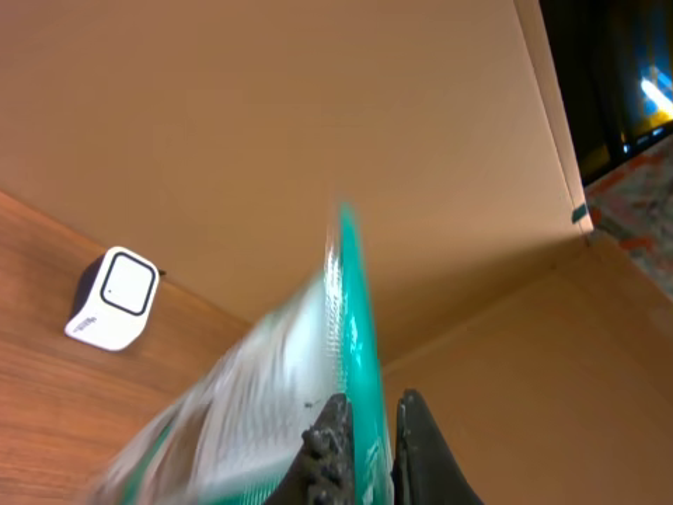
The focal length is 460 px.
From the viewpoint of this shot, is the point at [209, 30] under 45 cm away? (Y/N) N
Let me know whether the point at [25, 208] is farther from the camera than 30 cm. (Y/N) Y
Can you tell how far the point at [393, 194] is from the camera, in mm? Maybe 833 mm.
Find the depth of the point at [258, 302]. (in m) The camera is 0.979 m from the point at [258, 302].
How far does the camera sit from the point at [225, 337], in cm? I'd estimate 91.7 cm.
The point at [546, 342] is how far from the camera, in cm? The point at [546, 342] sits about 106.5 cm away.
